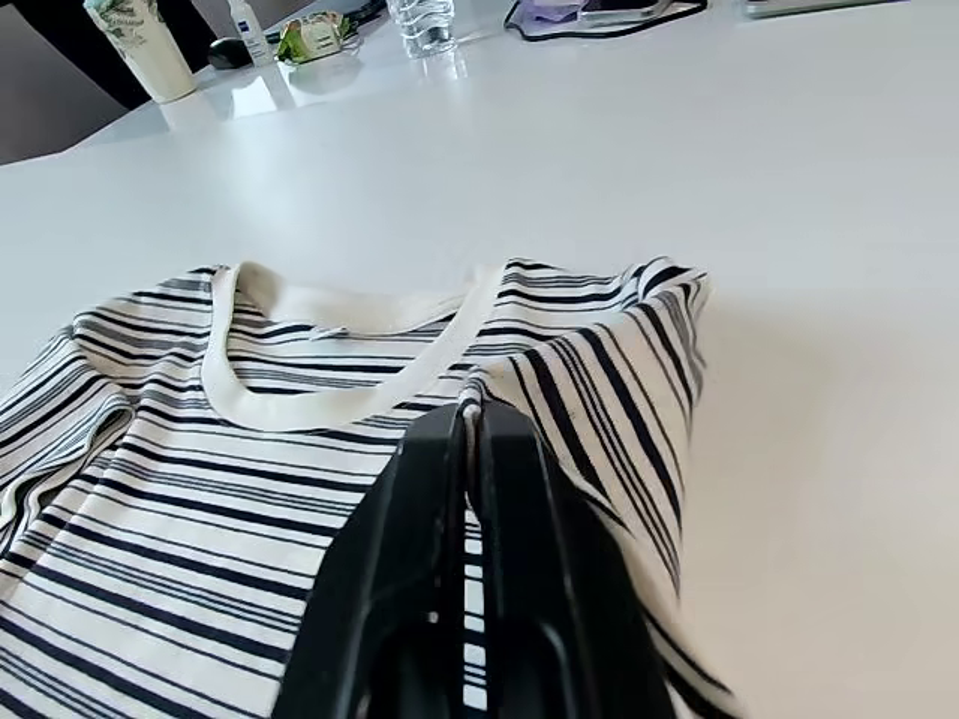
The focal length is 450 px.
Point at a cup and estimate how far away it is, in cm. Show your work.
Pixel: (125, 44)
Edges: (122, 58), (167, 26)
Size in the image = √((167 - 122)² + (58 - 26)²) = 55 px
Physical size ≈ 8.2 cm
Depth = focal length × physical size / size in the image = 450 × 8.2 / 55 = 67.1 cm
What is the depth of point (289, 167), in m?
0.42
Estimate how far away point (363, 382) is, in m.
0.20
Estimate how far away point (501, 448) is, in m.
0.08
